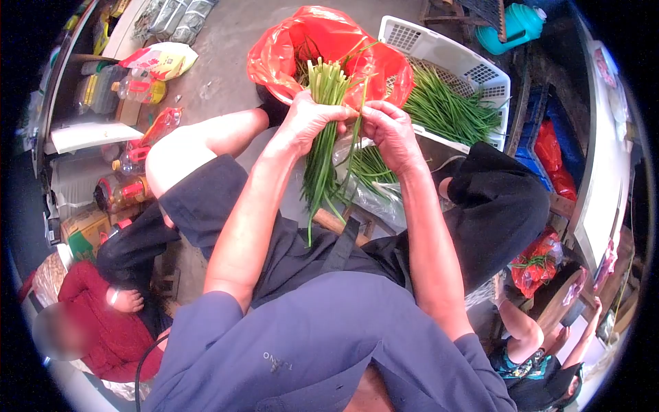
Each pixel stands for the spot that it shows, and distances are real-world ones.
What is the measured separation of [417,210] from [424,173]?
58 mm

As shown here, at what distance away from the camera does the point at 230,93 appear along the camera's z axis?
59.6cm

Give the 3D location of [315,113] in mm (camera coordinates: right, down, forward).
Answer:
(-18, -132, 262)

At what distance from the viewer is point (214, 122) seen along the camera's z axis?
0.35 m

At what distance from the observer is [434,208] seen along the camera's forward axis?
292 mm

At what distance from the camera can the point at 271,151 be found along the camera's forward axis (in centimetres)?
26.4

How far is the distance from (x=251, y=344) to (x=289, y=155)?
23.7 centimetres

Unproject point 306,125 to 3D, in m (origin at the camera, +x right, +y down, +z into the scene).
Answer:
(-0.029, -0.114, 0.263)

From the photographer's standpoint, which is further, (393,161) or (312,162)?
(312,162)

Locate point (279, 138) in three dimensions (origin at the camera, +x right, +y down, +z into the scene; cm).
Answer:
(-6.4, -9.6, 26.3)

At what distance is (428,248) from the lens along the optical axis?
0.959 feet

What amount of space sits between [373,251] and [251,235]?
22.3 centimetres

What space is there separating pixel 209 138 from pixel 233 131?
6.4 centimetres

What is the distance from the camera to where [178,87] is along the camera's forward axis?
581 millimetres

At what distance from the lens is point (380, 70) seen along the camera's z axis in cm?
41.7

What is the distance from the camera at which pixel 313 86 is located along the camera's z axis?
0.25 meters

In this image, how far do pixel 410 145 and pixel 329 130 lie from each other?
0.13 metres

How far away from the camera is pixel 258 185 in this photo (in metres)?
0.27

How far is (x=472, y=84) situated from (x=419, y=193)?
0.65 meters
